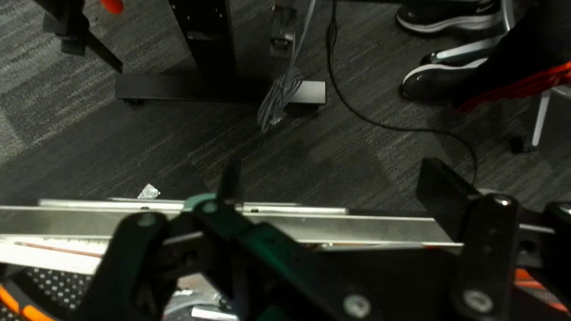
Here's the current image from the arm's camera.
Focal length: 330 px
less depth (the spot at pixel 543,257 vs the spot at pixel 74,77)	spot at pixel 543,257
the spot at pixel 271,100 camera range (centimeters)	109.4
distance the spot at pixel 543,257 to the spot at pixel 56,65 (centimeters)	137.5
